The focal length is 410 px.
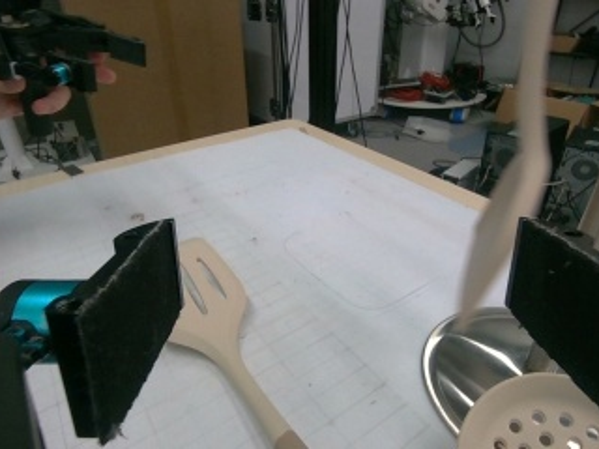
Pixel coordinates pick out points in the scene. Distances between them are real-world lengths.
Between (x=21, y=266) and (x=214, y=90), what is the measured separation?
1.71 m

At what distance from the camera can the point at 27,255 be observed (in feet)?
1.41

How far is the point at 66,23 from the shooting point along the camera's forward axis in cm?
38.2

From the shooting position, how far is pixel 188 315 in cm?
31.2

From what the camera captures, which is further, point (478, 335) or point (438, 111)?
point (438, 111)

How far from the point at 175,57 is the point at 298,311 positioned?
70.00 inches

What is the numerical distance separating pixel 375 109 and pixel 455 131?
1.782ft

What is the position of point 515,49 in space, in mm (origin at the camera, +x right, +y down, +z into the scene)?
(1561, -1263, 2902)

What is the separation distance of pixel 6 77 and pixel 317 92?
1.31 metres

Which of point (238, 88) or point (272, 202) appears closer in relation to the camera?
point (272, 202)

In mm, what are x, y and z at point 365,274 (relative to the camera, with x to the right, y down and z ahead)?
(63, 47, 388)

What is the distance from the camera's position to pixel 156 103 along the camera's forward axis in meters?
1.87

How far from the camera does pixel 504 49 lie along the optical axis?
9.733 ft

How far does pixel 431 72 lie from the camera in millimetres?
2969

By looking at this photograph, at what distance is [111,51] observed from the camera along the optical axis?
399 mm

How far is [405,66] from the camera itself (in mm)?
2995

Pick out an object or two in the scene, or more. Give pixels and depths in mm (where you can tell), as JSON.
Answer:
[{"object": "steel utensil stand", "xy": [455, 365], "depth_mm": 289}, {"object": "beige slotted spatula", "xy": [214, 309], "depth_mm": 319}, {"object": "solid beige spatula", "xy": [511, 188]}, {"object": "round perforated skimmer", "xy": [540, 416], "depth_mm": 212}]

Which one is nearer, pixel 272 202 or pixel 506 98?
pixel 272 202
